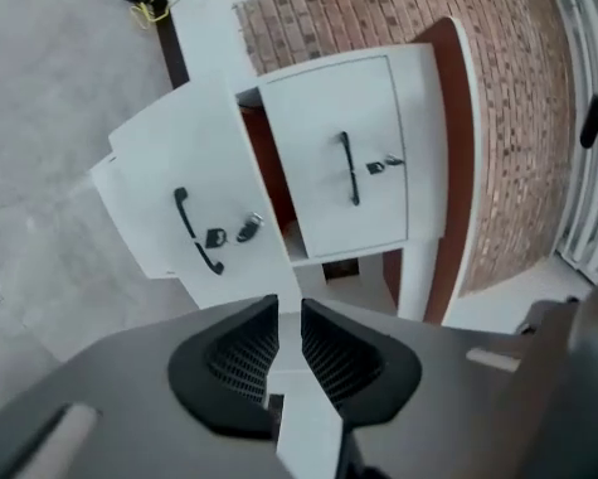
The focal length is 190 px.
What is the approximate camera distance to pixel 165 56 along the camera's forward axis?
475mm

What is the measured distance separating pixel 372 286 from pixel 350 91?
0.857 meters

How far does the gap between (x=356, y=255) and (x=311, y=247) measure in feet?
0.288

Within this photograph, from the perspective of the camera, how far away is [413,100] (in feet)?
0.683

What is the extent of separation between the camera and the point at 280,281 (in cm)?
24.6

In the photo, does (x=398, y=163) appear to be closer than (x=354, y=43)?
Yes

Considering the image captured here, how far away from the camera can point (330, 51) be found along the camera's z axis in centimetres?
52.6

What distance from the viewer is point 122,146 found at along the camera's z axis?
0.500 ft

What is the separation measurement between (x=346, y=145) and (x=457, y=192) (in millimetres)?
202

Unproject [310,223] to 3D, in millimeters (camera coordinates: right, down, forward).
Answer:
(20, -27, 328)

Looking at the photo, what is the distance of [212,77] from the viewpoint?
120mm

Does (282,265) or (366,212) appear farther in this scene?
(366,212)

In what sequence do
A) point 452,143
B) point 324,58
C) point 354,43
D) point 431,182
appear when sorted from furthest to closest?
point 354,43 → point 431,182 → point 452,143 → point 324,58

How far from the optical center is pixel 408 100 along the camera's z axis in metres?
0.209

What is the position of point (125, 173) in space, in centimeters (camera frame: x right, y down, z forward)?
(-21.1, -7.2, 17.1)

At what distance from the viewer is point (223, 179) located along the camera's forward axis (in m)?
0.172

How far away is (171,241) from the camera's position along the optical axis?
8.70 inches

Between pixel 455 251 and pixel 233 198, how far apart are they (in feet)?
1.239

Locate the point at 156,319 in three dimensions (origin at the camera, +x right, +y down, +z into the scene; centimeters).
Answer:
(-40.1, 24.5, 46.3)

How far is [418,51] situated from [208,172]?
0.329 metres

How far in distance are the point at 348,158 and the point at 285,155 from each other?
9.3cm

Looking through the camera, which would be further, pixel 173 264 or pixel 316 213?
pixel 316 213

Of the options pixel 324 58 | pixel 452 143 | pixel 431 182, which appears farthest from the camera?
pixel 431 182
